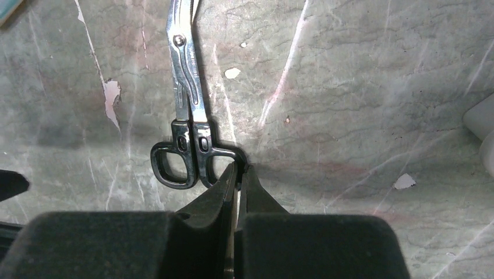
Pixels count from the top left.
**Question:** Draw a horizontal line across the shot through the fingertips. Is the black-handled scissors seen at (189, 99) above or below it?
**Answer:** above

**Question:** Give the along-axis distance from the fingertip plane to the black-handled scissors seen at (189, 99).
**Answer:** 0.025 m

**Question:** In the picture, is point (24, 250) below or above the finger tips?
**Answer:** below

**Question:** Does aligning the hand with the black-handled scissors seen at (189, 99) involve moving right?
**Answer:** no

